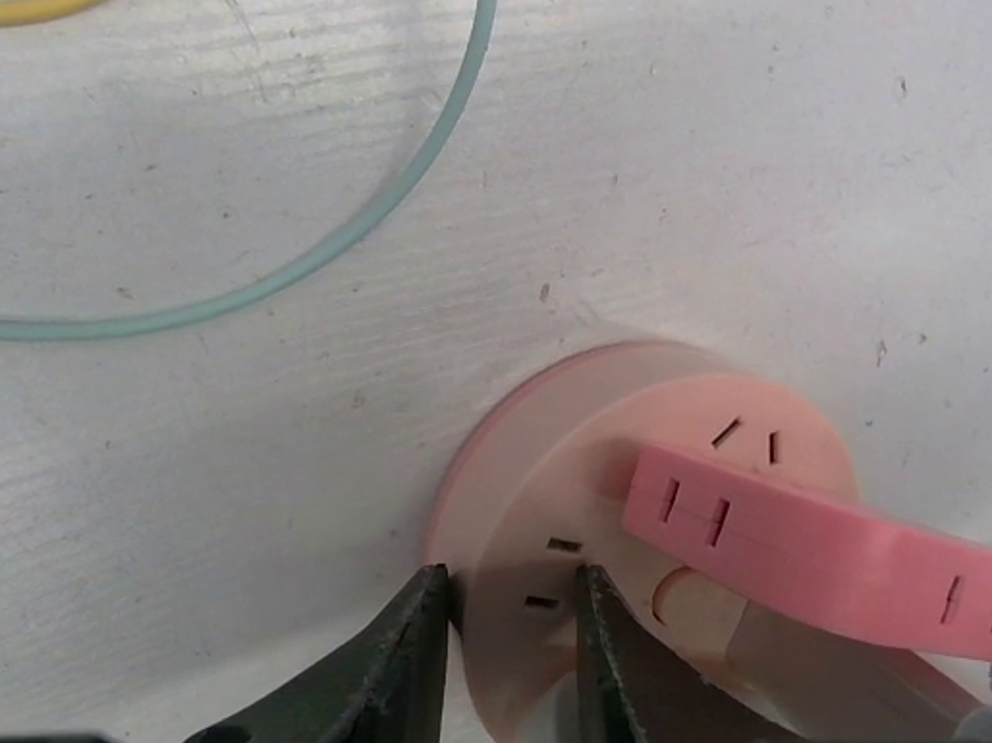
Question: After mirroring the image left-to-right, would the pink outlet wing @ (832, 541) sit to the left or right of the socket block @ (562, 464)?
Answer: left

Question: If a reach ended at the socket block @ (562, 464) instead of the pink outlet wing @ (832, 541), which way must the arm go to fix it, right or left?
Answer: right

